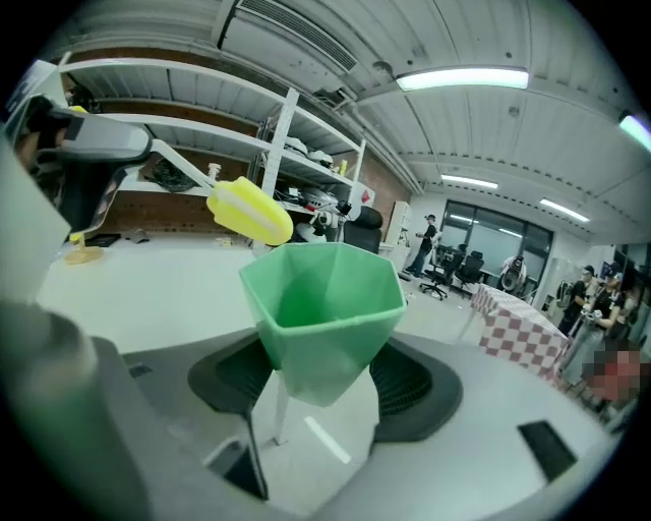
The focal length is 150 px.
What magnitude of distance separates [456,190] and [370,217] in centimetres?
460.1

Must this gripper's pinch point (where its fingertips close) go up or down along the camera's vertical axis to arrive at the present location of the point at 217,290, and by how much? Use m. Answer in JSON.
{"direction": "down", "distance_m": 0.034}

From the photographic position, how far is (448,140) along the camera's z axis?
6.237 feet

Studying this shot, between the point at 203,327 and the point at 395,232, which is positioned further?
the point at 395,232

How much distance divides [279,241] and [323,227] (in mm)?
1418

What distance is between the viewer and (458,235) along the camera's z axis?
3.810 metres

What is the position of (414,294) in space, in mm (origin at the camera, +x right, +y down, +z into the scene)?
(1775, 761, 2725)

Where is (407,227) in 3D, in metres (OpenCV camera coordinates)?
(2.487, -0.853, 4.237)

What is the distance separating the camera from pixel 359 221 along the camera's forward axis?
52.27 inches

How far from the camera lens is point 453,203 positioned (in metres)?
3.827

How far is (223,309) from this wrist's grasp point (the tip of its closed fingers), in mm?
277

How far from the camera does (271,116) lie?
1185 millimetres

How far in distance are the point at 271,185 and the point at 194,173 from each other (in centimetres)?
116.1

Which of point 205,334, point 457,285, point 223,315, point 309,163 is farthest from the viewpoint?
point 457,285

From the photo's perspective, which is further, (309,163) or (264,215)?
(309,163)

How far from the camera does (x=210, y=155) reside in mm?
1162

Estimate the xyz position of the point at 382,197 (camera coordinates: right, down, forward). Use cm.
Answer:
(141.8, -140.1, 345.3)

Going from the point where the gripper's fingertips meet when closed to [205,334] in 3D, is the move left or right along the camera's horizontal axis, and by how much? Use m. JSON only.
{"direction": "left", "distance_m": 0.195}

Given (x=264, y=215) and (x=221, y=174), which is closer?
(x=264, y=215)

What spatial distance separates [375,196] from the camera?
10.644ft

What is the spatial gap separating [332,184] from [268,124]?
108.8 cm

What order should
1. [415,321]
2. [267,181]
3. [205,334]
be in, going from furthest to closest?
1. [415,321]
2. [267,181]
3. [205,334]

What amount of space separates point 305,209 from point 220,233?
40.00 inches

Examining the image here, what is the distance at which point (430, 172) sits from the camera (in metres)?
3.273

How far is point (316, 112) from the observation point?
1.692 metres

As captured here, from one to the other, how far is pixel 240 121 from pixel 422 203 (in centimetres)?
511.5

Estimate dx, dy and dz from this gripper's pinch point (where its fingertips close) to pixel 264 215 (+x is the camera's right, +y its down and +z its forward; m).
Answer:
(-0.052, -0.093, 0.038)
